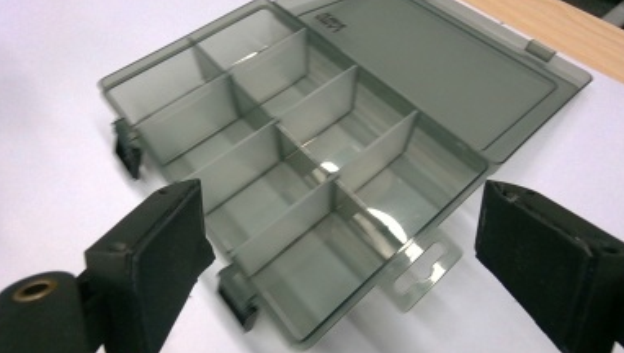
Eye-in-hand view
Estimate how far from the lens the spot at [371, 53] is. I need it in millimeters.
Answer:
276 millimeters, roughly.
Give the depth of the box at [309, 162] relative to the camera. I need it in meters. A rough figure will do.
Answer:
The camera is 0.19 meters from the box at [309, 162].
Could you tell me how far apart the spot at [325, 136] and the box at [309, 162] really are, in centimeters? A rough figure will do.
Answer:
Close to 6 centimeters.
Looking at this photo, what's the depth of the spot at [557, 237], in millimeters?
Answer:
I'd say 70 millimeters.
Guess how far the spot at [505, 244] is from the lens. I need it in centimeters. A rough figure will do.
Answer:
9 centimeters, roughly.
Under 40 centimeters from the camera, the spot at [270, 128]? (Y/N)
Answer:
Y
